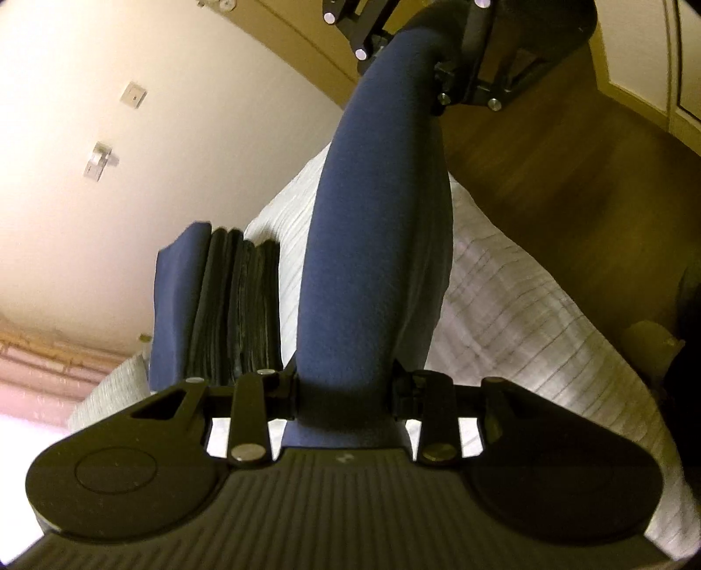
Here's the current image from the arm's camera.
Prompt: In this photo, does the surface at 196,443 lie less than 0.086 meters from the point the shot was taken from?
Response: Yes

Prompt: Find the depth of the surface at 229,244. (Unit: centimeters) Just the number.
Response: 60.7

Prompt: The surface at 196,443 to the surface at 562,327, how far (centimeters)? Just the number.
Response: 39.2

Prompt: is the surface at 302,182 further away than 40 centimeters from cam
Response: Yes

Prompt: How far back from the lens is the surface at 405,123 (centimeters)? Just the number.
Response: 12.6

